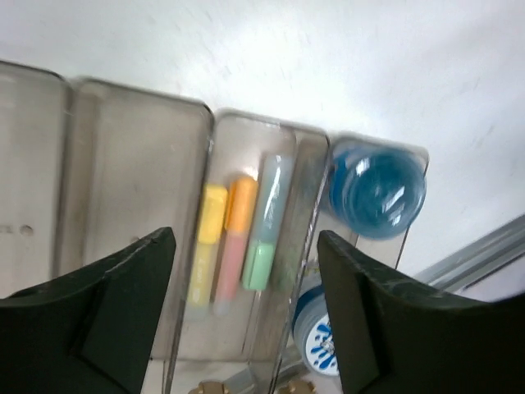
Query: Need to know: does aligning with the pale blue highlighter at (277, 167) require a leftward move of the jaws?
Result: no
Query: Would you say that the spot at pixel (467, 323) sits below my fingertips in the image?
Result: yes
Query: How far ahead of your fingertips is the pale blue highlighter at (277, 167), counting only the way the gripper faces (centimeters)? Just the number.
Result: 11.4
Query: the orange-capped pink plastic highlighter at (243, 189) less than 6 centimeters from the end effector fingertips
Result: no
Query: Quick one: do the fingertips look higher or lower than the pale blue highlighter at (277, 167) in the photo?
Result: lower
